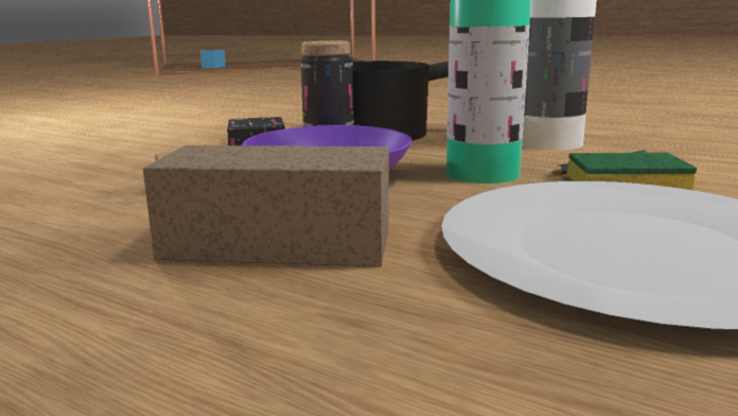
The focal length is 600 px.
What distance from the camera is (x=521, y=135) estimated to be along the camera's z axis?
23.83 inches

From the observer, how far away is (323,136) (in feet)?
2.236

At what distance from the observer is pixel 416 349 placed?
31.0 centimetres

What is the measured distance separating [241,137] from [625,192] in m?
0.452

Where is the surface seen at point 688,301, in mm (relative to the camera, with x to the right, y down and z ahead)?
(175, 51, 337)

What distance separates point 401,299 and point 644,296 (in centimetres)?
13.7

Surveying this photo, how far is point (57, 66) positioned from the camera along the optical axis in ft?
7.150

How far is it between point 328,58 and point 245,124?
160 mm

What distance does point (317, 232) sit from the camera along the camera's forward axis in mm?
405

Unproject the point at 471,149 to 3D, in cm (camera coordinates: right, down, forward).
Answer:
(10.0, -5.8, 59.5)

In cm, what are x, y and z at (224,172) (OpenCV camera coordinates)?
(-9.6, -2.4, 39.9)

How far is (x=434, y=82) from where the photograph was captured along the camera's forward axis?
146.6 centimetres

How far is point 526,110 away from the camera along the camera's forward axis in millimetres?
741

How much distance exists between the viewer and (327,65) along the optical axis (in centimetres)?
68.7

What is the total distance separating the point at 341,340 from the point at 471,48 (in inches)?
13.75

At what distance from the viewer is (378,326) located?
0.332m

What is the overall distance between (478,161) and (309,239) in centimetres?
24.9
